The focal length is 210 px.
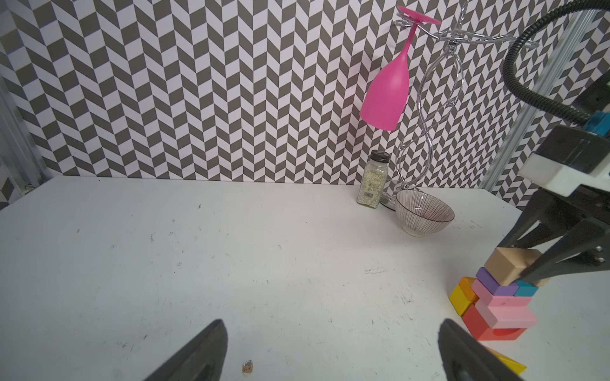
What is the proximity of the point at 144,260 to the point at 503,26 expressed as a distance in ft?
2.87

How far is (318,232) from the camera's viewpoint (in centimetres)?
39.0

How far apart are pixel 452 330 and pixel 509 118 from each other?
882mm

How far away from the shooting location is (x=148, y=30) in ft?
1.16

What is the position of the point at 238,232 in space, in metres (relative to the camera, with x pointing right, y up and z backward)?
(-0.150, -0.038, -0.350)

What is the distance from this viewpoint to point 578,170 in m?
0.17

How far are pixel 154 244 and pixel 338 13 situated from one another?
0.50 meters

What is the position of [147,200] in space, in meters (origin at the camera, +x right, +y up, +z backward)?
(-0.323, 0.013, -0.376)

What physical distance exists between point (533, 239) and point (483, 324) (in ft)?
0.37

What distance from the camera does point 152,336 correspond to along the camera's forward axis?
209 millimetres

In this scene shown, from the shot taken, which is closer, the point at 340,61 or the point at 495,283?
the point at 495,283

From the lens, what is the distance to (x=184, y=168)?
0.47 metres

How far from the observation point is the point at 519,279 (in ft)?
0.80

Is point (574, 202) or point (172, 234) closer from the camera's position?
point (574, 202)

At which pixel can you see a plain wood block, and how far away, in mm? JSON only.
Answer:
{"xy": [508, 268], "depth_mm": 239}

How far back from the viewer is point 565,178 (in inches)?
6.82

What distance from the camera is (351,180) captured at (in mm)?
625

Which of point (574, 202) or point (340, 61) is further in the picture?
point (340, 61)
